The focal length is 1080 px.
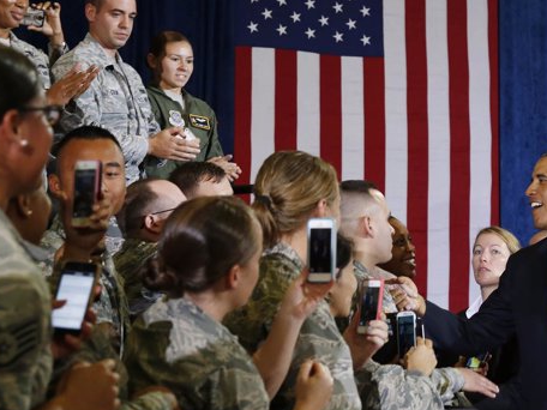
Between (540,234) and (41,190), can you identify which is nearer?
(41,190)

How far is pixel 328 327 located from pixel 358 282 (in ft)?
2.46

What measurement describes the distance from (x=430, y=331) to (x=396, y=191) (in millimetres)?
3910

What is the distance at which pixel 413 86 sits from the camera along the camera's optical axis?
8.18 m

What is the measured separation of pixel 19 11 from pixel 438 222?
4211 mm

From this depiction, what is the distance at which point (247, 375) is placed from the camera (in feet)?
7.19

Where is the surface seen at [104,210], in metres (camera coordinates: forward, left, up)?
(2.90, 0.45, -0.01)

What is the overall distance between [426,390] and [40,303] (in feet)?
5.99

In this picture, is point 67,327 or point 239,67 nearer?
point 67,327

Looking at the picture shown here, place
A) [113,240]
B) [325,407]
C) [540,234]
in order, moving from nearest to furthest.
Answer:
[325,407] < [113,240] < [540,234]

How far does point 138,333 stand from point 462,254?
6.16 metres

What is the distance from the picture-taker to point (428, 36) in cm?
823

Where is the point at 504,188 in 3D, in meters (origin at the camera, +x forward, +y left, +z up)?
(8.27, -1.79, 0.13)

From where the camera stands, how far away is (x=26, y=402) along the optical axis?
5.22 ft

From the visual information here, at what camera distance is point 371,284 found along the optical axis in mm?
2947

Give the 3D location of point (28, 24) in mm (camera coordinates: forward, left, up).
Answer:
(5103, 1150, 848)

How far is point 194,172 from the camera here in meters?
4.29

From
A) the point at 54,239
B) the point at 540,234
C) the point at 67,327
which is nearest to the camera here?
the point at 67,327

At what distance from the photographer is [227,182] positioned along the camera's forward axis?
14.1ft

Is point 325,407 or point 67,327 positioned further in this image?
point 325,407

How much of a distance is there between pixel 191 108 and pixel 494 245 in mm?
1853

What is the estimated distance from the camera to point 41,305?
161cm

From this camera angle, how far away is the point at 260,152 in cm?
775
